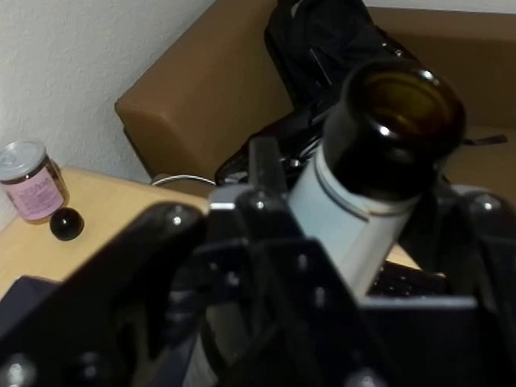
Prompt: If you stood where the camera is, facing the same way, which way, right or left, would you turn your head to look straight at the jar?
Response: left

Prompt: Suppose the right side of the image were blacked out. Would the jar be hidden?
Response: no

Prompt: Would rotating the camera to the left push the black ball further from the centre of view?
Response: no

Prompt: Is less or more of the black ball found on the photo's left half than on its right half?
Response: more

